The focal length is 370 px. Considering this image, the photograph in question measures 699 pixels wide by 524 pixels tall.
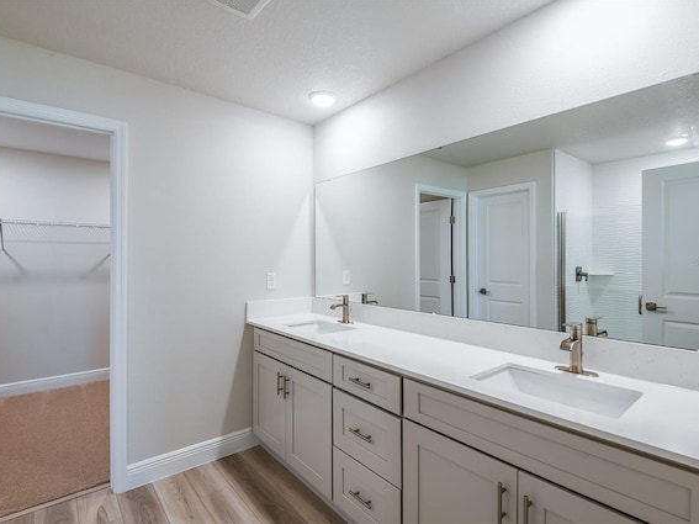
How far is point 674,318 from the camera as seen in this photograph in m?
1.31

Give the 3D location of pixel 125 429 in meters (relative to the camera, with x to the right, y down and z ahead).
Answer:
(-1.24, 0.93, 2.04)

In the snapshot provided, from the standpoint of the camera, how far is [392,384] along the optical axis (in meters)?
1.49

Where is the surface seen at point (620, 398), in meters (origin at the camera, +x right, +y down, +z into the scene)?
(0.90, 0.45, 1.26)

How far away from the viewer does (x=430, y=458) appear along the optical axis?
1.35 meters

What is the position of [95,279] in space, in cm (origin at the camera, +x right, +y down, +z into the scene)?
(-258, 18, 374)

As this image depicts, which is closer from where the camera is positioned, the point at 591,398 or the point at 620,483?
the point at 620,483

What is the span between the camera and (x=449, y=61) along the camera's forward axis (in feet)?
6.24

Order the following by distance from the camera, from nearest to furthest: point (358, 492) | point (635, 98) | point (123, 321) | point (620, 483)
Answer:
point (620, 483), point (635, 98), point (358, 492), point (123, 321)

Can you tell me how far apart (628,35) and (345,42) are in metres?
1.13

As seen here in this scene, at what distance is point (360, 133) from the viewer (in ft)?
8.07

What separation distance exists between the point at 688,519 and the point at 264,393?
6.61 ft

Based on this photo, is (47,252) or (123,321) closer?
(123,321)

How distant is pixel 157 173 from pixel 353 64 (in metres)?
1.27

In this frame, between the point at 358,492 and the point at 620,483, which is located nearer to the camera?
the point at 620,483

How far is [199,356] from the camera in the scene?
7.60 ft

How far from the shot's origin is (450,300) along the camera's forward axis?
1980mm

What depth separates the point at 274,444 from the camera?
2.24 meters

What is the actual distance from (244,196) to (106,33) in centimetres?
109

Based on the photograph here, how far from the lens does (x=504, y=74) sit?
1.69 metres

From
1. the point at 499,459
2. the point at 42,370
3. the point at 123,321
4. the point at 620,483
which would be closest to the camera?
the point at 620,483

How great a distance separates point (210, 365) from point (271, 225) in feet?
3.35

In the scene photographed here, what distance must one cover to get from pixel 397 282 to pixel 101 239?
3.22 metres
